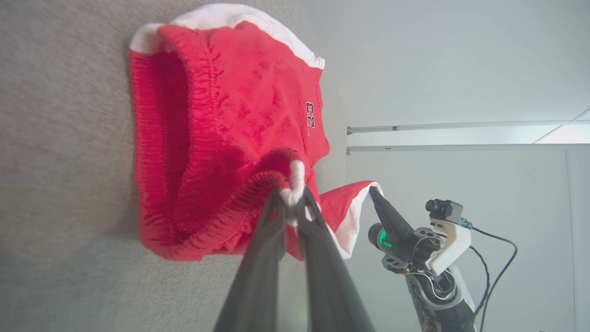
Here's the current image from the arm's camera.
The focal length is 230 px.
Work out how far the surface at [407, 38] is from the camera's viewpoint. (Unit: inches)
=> about 27.4 in
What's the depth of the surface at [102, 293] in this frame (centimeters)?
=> about 11.0 cm
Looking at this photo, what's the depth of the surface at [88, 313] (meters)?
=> about 0.106 m
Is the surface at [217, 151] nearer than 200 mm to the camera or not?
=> yes
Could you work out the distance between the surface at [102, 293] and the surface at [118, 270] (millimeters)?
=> about 12 mm
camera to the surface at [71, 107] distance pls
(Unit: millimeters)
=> about 90 mm
